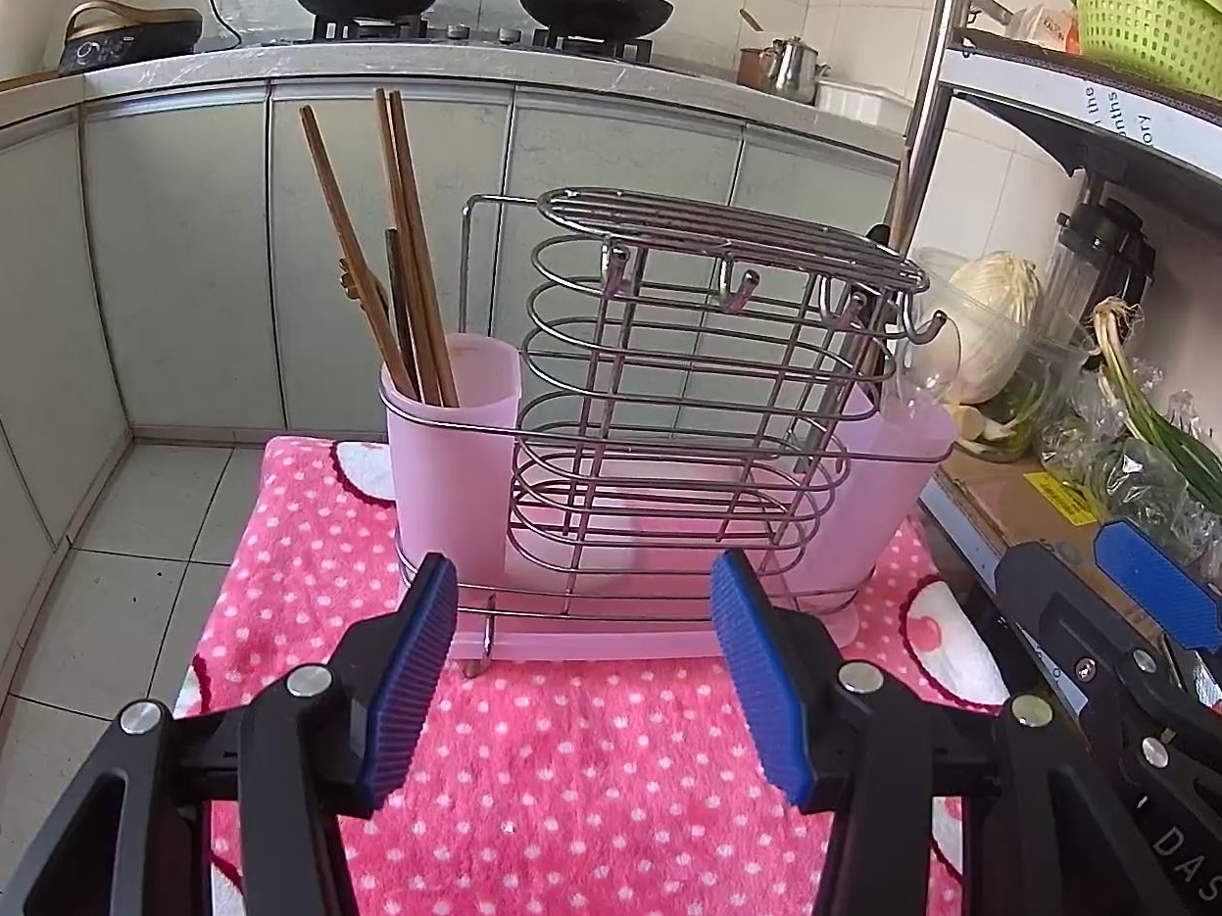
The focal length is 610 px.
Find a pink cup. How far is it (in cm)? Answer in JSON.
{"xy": [448, 475], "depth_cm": 24.7}
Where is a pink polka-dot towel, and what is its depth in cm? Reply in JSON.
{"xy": [584, 834], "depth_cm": 23.5}
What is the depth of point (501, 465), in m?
0.26
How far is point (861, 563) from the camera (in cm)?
30.5
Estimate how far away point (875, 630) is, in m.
0.36
